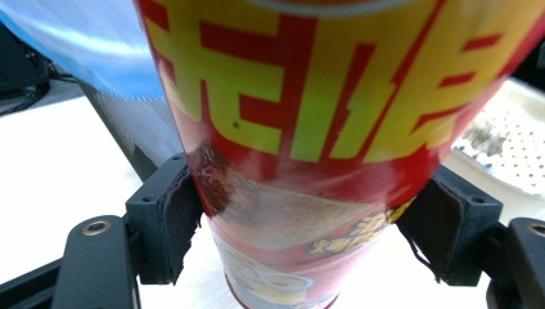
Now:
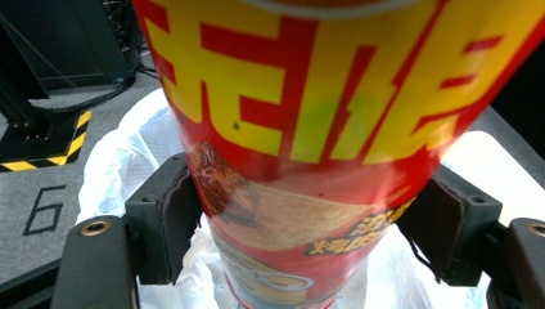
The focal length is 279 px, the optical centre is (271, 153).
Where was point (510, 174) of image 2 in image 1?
hidden
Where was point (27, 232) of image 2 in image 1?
out of view
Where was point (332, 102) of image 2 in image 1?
moved
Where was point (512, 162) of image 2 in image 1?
hidden
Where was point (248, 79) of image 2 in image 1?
moved
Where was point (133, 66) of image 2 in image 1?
[43, 72]
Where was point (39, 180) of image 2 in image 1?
out of view
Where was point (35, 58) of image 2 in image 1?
out of view
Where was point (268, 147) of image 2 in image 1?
moved
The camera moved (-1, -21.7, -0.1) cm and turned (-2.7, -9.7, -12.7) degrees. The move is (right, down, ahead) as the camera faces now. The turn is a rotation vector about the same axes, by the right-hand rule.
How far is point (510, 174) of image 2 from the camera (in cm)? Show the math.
Match in image 1: hidden, so can't triangulate
Depth ≈ 55.0 cm
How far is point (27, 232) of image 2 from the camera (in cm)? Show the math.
Match in image 1: out of view, so can't triangulate
Depth ≈ 102.8 cm
